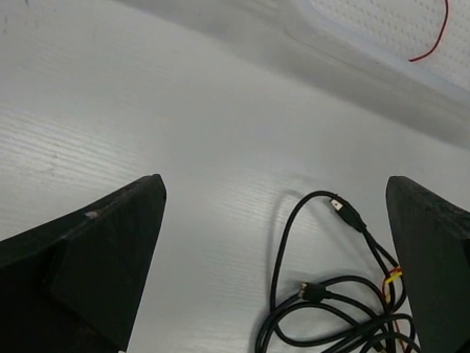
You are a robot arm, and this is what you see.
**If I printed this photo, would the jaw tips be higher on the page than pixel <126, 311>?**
yes

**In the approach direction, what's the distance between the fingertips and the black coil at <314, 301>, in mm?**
39 mm

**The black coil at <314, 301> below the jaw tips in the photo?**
yes

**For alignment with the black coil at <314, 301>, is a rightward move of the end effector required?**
yes

